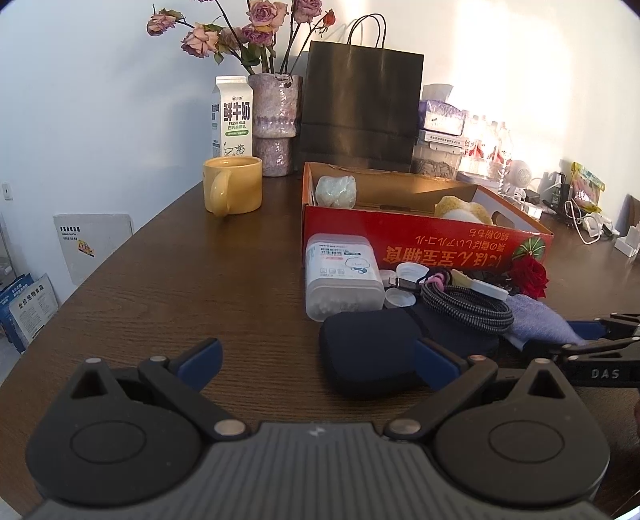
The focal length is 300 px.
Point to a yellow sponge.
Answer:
(460,208)

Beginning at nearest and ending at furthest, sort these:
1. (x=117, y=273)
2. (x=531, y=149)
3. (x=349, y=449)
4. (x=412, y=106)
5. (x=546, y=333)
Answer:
(x=349, y=449)
(x=546, y=333)
(x=117, y=273)
(x=412, y=106)
(x=531, y=149)

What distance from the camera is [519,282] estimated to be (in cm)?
29.1

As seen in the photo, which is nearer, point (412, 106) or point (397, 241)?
point (397, 241)

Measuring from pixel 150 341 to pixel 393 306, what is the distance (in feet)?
0.682

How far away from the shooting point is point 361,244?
0.276 metres

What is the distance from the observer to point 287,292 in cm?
28.1

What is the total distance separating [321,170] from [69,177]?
36.48 inches

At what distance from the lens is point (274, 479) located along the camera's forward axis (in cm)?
4.4

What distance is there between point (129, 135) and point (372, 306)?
2.821 feet

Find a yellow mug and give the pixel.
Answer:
(232, 188)

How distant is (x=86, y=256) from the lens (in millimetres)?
889

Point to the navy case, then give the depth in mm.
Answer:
(368, 352), 187 mm

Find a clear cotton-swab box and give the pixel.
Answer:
[340, 276]

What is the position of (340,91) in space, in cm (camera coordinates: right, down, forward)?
(4.8, -37.6, 56.0)

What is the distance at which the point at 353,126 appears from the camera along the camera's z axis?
1.950 ft

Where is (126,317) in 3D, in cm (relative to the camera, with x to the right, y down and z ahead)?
(-17.1, 4.5, 22.5)

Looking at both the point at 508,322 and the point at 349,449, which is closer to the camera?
the point at 349,449

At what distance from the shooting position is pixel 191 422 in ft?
0.199

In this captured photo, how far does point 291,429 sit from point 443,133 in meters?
0.661

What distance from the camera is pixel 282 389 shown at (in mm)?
185
